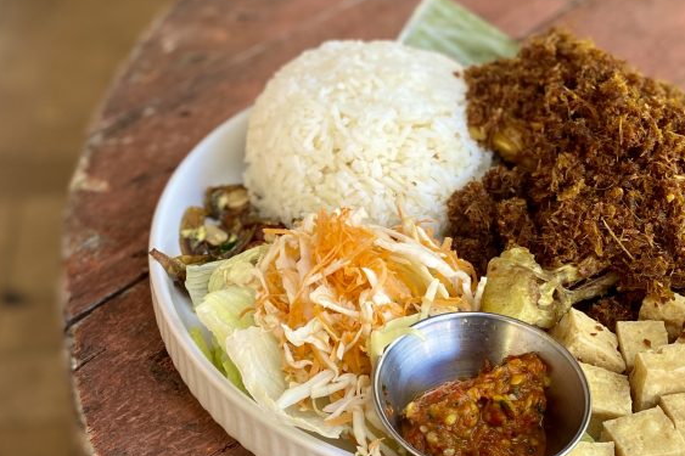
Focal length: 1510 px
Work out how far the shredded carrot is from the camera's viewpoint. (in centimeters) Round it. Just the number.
52
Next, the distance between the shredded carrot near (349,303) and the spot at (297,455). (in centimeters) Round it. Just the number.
6
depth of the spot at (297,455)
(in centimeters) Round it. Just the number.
48
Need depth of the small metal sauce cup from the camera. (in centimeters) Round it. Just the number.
52
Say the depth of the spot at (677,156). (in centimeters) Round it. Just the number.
54
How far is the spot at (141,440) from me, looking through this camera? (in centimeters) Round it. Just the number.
52
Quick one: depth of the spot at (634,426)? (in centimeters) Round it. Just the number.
49
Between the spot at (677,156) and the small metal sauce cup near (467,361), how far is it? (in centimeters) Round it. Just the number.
11
